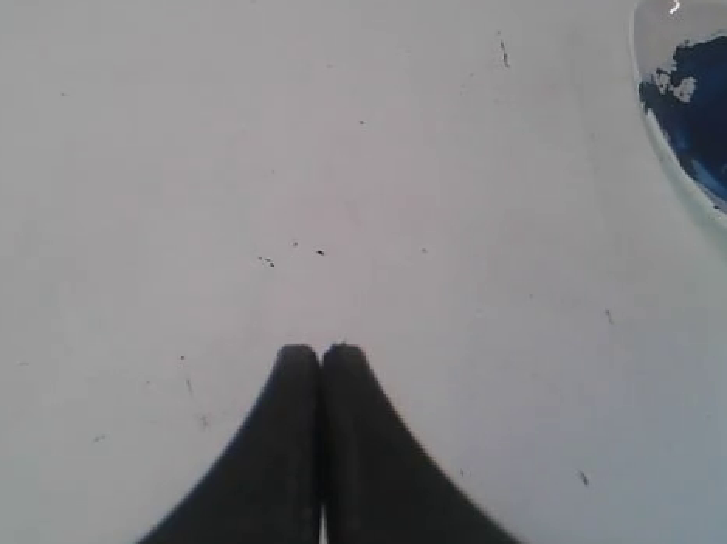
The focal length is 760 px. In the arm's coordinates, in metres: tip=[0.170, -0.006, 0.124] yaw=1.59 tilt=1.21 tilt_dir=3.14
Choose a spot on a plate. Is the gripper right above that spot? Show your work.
Plate: pixel (667, 124)
Going straight down, the gripper lands: below the picture
Gap right in the picture: about 0.183 m
Gap up in the picture: about 0.243 m
Picture right, in the arm's axes = (cos(yaw), sin(yaw)) = (cos(1.59), sin(1.59)) = (-0.019, 1.000)
Picture up, in the arm's axes = (-sin(yaw), cos(yaw)) = (-1.000, -0.019)
Move = gap right * picture right + gap up * picture up = 0.183 * (-0.019, 1.000) + 0.243 * (-1.000, -0.019) = (-0.246, 0.178) m
New position = tip + move = (0.170, -0.006) + (-0.246, 0.178) = (-0.076, 0.172) m
Distance to move = sqrt((-0.246)^2 + 0.178^2) = 0.304 m
Lined up (within 0.02 m)? 0.304 >= 0.02, so no
